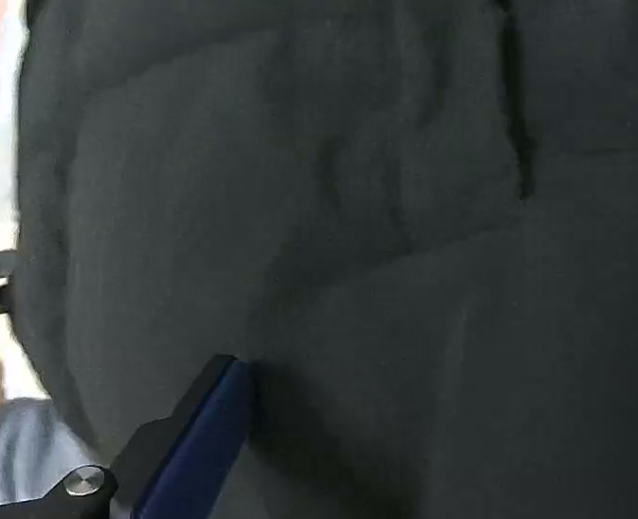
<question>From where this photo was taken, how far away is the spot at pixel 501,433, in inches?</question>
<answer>3.9in, roughly.</answer>
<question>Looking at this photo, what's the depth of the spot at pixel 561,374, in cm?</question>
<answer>About 9.3cm.</answer>
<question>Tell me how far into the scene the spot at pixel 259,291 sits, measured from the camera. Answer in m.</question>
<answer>The spot at pixel 259,291 sits about 0.146m away.</answer>
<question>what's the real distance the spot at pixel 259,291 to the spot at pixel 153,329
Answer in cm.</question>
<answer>I'd say 5.4cm.</answer>
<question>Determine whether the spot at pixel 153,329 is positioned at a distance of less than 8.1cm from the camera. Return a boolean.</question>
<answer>false</answer>
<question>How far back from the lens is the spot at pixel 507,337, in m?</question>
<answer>Estimated at 0.102m.</answer>
